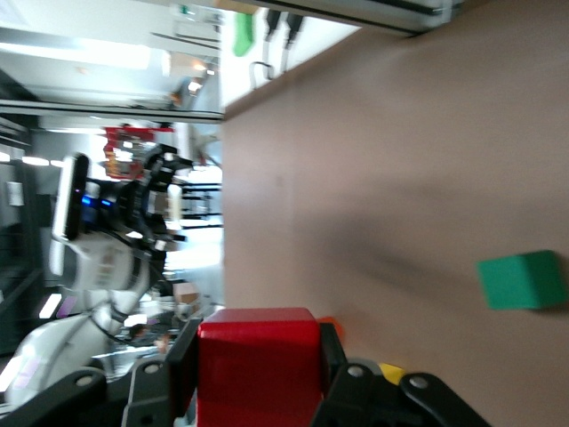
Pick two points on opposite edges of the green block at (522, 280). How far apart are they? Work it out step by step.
Physical size: about 4.9 cm
Endpoints: (518, 254), (527, 308)
Size in the image = sqrt((527 - 518)^2 + (308 - 254)^2) = 55 px
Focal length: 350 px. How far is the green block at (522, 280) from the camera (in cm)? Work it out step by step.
Depth = focal length * physical size / size in the image = 350 * 4.9 / 55 = 31.2 cm
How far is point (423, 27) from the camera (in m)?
0.454
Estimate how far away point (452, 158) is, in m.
0.439
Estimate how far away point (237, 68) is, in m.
1.301
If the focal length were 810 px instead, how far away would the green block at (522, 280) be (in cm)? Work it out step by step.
Depth = focal length * physical size / size in the image = 810 * 4.9 / 55 = 72.2 cm
